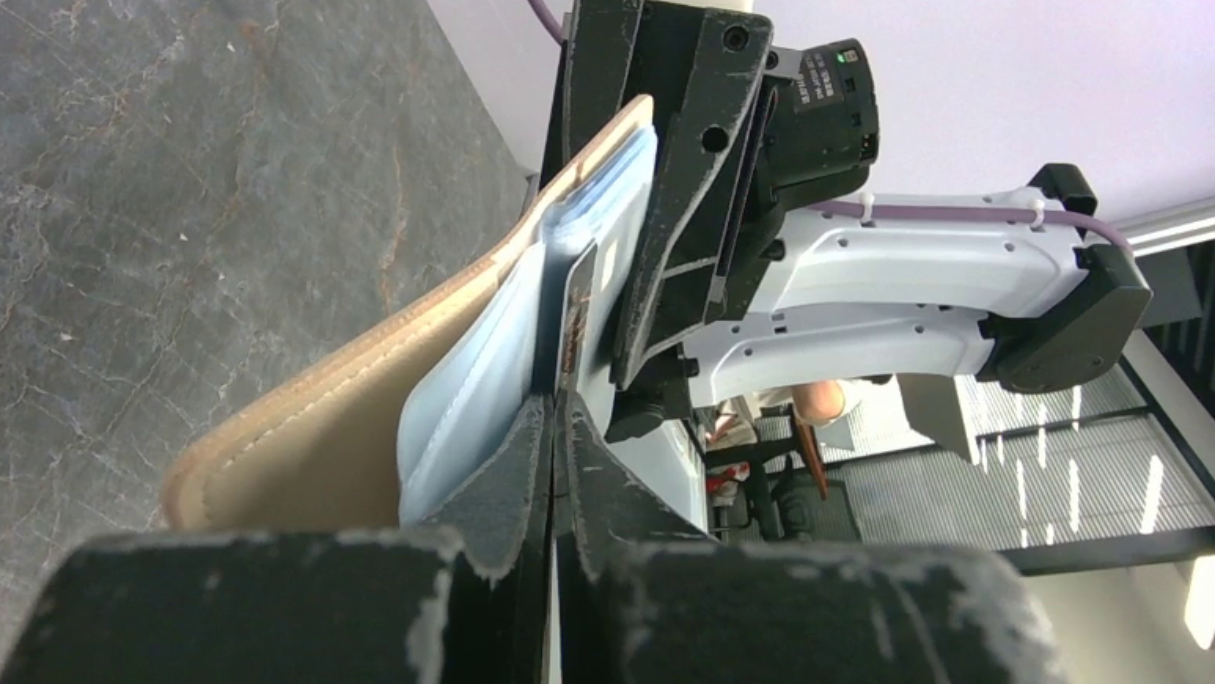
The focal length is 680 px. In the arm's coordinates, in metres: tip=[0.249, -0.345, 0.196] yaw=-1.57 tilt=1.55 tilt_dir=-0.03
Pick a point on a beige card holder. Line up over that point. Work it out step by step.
Beige card holder: pixel (289, 472)
Where the gripper would land: (49, 545)
Error right in the picture: about -0.056 m, ignoring height (the point only appears right of the landing spot because of the viewpoint)
Error up in the picture: about -0.038 m, ignoring height (the point only appears above the landing spot because of the viewpoint)
Picture right, in the arm's axes = (cos(yaw), sin(yaw)) = (cos(-1.57), sin(-1.57)) = (0.001, -1.000)
Picture up, in the arm's axes = (-sin(yaw), cos(yaw)) = (1.000, 0.001)
Move = error right * picture right + error up * picture up = -0.056 * (0.001, -1.000) + (-0.038) * (1.000, 0.001) = (-0.038, 0.056) m
Target = tip + move = (0.249, -0.345) + (-0.038, 0.056) = (0.211, -0.289) m
Distance to move = sqrt((-0.038)^2 + 0.056^2) = 0.068 m
Lined up already (within 0.02 m)? 0.068 >= 0.02, so no
